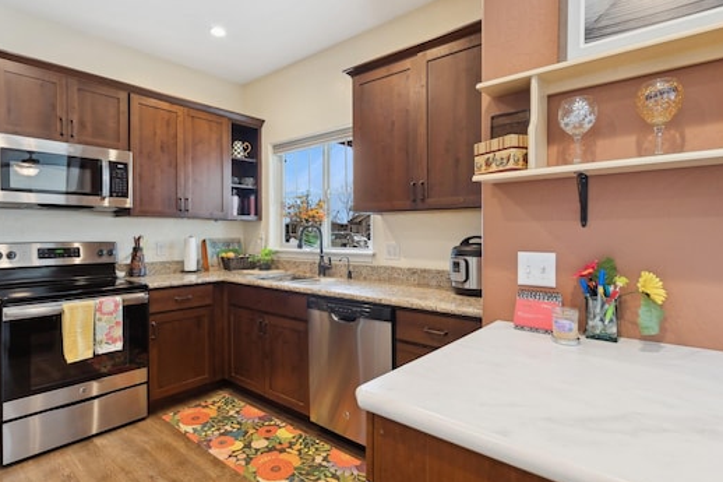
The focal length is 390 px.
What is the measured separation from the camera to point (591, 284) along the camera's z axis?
1.35 m

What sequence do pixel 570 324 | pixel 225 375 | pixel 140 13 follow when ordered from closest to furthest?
pixel 570 324 < pixel 140 13 < pixel 225 375

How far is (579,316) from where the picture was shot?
1427 mm

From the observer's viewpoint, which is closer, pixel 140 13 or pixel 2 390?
pixel 2 390

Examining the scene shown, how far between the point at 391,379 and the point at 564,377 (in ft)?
1.37

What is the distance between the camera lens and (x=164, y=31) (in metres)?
2.79

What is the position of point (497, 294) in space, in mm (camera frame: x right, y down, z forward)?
(528, 208, 1594)

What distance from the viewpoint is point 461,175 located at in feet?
7.09

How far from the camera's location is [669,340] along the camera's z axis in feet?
4.24

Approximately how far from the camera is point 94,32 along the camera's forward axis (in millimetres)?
2758

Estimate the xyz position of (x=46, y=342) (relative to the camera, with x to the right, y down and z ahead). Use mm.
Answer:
(-1808, 584, 2081)

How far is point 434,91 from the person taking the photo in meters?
2.22

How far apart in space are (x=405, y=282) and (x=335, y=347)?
2.31 ft

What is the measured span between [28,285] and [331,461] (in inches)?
86.9

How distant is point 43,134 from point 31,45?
2.58 feet

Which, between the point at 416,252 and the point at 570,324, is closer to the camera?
the point at 570,324

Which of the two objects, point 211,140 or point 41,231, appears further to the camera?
point 211,140

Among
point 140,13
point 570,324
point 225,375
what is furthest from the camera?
point 225,375

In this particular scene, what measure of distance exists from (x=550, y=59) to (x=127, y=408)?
299 centimetres

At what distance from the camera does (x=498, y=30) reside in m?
1.57

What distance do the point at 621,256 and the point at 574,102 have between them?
54cm

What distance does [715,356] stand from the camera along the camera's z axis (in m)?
1.18

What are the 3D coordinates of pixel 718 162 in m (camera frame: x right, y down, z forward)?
(1.01, -0.23, 1.19)
